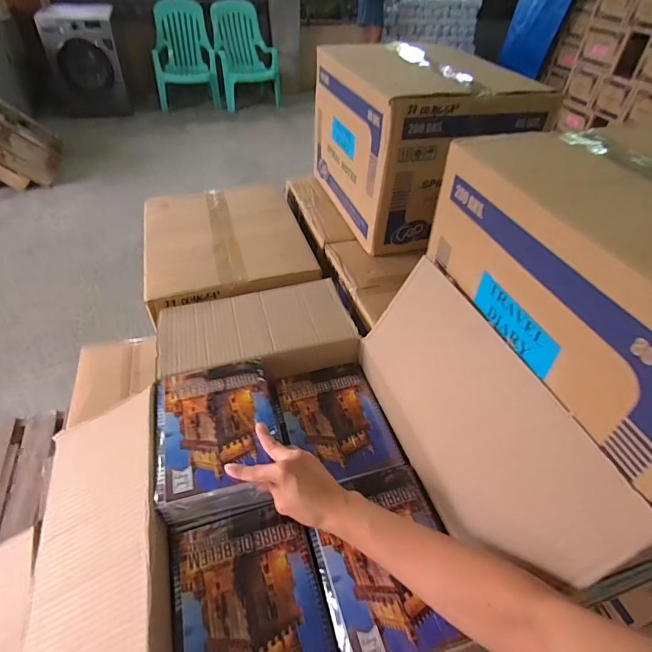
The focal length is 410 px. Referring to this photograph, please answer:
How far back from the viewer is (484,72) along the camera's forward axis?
864mm

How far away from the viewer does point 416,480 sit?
57.7cm

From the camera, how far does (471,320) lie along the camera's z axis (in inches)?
20.51

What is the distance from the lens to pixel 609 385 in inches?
14.11

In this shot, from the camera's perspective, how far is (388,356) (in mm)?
624

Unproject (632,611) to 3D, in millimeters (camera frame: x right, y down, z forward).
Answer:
(668, 622, 922)

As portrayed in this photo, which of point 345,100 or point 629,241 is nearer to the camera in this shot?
point 629,241

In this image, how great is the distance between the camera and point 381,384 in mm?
649

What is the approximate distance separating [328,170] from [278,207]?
169 mm

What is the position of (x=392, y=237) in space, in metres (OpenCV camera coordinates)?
(0.138, -0.184, 0.859)

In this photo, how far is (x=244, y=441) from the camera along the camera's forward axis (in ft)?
1.789

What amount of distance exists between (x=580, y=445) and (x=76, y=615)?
1.772 ft

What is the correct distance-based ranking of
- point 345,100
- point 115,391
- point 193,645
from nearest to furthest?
point 193,645, point 345,100, point 115,391

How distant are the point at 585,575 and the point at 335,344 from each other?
1.416ft

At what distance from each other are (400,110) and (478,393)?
474mm

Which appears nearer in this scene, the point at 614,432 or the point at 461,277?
the point at 614,432

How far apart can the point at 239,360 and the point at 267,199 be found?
55.8 centimetres

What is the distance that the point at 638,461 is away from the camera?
13.55 inches

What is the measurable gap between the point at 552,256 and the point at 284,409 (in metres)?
0.439

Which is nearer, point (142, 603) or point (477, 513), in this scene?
point (142, 603)

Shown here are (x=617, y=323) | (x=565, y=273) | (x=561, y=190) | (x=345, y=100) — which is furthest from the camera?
(x=345, y=100)

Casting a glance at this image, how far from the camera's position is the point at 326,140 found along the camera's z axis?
1.025 m

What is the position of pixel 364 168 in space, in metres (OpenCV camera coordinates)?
(0.076, -0.318, 0.832)
